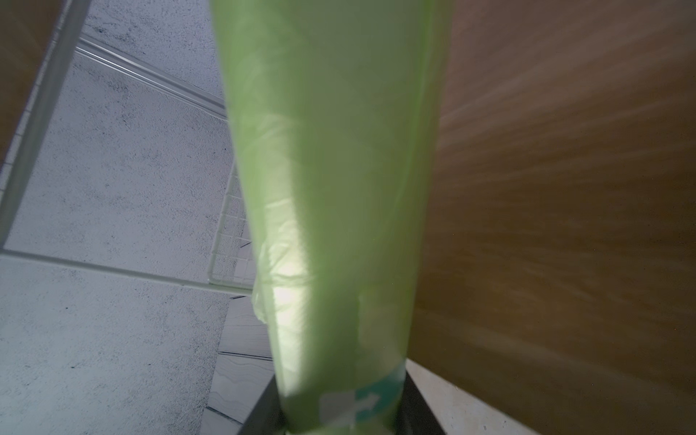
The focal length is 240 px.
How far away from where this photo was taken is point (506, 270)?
7.2 centimetres

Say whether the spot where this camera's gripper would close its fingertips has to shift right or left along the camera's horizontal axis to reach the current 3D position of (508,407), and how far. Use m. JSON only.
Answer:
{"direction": "right", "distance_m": 0.044}

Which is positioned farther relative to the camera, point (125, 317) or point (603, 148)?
point (125, 317)

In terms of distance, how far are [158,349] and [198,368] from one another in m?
0.099

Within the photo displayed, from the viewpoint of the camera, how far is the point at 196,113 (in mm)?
574

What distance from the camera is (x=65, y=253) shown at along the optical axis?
466 millimetres

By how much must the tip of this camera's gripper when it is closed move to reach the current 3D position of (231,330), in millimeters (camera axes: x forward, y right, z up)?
(521, -284, -184)

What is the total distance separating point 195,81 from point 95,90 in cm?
18.5

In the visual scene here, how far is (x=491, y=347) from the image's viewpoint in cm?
7.2

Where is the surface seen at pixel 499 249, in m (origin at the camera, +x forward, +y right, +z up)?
(0.075, 0.048, -0.005)

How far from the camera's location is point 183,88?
54.0cm

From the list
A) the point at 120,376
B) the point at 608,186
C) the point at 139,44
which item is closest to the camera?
the point at 608,186

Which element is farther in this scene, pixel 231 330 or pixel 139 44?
pixel 231 330

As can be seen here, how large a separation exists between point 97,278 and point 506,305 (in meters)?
0.688

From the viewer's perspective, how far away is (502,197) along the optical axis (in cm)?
7.6

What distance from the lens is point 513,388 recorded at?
65 mm

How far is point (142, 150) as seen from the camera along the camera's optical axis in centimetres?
52.6

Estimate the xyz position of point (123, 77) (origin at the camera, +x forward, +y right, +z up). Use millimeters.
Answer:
(507, -457, 300)

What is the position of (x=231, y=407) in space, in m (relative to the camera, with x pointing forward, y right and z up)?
(0.624, -0.287, -0.422)

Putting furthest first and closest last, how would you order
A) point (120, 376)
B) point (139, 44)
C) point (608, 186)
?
point (120, 376), point (139, 44), point (608, 186)

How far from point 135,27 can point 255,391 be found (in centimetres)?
77.2

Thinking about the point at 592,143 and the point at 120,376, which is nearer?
the point at 592,143

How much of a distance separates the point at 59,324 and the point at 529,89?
0.741 m

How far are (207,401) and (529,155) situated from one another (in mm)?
769

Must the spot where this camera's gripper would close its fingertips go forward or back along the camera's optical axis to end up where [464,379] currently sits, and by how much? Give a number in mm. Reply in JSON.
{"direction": "back", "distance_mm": 19}

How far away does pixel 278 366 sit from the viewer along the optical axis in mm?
61

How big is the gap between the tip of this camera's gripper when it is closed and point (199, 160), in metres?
0.628
